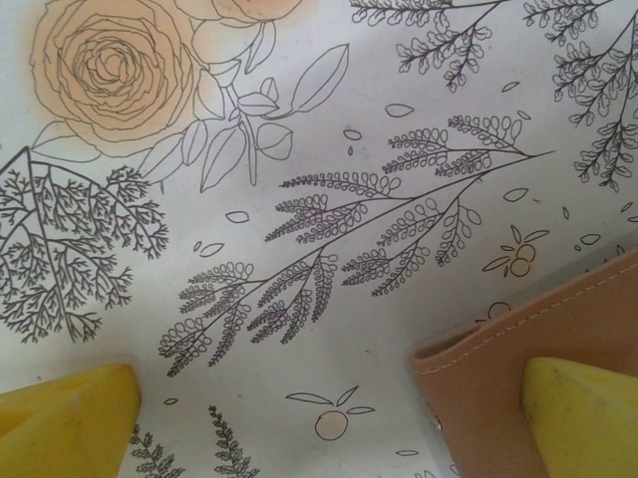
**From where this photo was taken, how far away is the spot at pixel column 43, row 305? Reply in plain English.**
The spot at pixel column 43, row 305 sits 9.3 cm from the camera.

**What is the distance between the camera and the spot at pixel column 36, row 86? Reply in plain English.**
In camera coordinates, the spot at pixel column 36, row 86 has a depth of 9.1 cm.

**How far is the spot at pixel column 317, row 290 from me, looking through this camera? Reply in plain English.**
In this image, the depth of the spot at pixel column 317, row 290 is roughly 9.7 cm.

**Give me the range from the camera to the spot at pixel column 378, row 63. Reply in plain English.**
The camera is separated from the spot at pixel column 378, row 63 by 9.6 cm.

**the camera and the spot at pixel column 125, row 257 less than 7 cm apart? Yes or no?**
no

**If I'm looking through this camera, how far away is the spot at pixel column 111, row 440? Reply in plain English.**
The camera is separated from the spot at pixel column 111, row 440 by 8.5 cm.

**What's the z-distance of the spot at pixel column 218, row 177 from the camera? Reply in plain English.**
Along the camera's viewing axis, the spot at pixel column 218, row 177 is 9.5 cm out.

